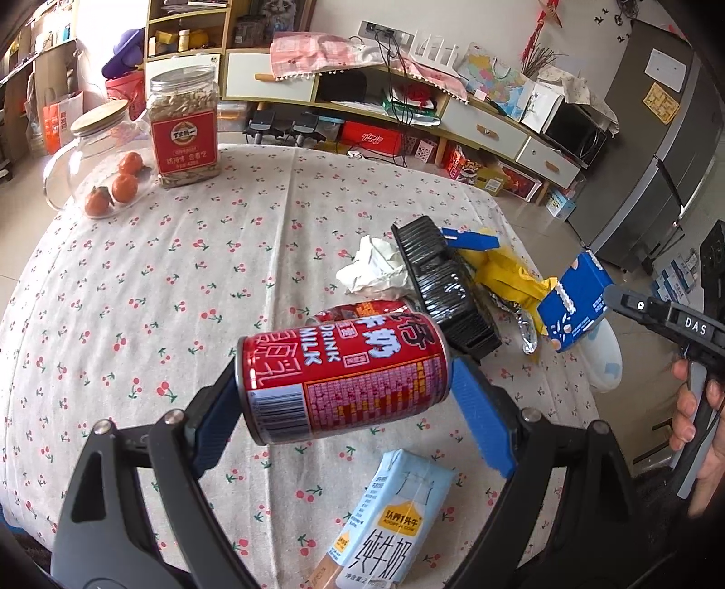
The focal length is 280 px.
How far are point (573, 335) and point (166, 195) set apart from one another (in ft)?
1.55

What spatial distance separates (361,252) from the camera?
0.22m

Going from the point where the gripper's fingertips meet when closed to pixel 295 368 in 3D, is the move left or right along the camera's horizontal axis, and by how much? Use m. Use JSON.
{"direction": "left", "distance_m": 0.019}

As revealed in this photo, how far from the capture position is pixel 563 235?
128.1 centimetres

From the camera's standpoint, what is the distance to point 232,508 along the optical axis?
0.423ft

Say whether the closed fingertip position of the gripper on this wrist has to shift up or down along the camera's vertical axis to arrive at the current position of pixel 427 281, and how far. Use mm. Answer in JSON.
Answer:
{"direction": "up", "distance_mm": 38}

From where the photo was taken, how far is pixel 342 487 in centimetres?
16.0

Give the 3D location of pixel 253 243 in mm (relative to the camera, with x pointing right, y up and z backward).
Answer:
(-100, 43, -271)

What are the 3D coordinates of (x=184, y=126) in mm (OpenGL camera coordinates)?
(-194, 185, -243)

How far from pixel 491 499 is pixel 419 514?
0.10 m

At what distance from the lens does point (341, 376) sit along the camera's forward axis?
0.09 meters

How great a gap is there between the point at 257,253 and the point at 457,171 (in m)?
1.20

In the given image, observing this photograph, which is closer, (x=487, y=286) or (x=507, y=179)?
(x=487, y=286)

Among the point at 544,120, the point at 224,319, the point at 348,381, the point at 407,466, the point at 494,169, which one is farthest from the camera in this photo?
the point at 494,169

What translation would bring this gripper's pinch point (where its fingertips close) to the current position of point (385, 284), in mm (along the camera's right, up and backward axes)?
(27, 35, -81)

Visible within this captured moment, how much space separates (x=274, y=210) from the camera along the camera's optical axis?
305mm

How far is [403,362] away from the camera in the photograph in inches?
3.87

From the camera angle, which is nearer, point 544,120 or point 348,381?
point 348,381

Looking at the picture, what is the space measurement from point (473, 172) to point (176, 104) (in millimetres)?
1253

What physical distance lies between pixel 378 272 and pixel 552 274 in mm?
1150

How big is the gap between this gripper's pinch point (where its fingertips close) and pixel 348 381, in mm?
38

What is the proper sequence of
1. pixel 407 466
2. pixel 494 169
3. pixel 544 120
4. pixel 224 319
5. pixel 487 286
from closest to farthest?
pixel 407 466
pixel 224 319
pixel 487 286
pixel 544 120
pixel 494 169

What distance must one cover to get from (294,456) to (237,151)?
0.41m

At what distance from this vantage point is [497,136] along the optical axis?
105.8 centimetres

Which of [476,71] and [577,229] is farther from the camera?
[577,229]

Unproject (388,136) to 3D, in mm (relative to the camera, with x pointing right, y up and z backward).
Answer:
(171, 677, -1140)

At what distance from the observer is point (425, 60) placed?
0.92 metres
